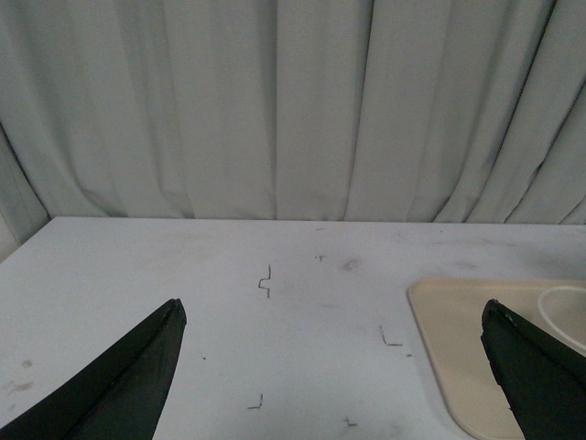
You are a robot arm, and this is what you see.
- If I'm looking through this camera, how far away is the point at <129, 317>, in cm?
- 44.1 cm.
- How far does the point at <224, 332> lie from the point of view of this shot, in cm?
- 42.2 cm.
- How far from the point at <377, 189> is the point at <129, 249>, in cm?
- 40.4 cm.
